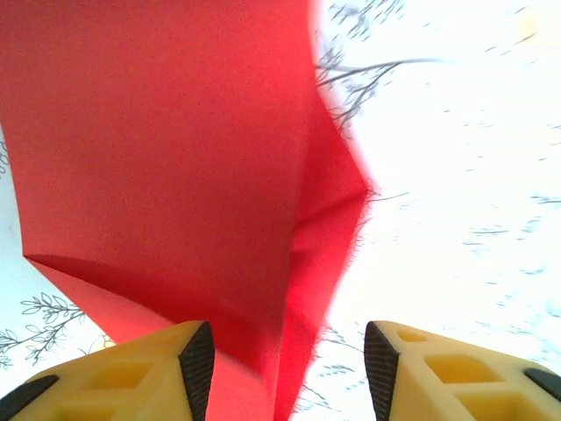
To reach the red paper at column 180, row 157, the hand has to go left.
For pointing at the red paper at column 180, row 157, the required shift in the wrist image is up.
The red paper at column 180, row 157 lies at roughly 118 mm from the camera.
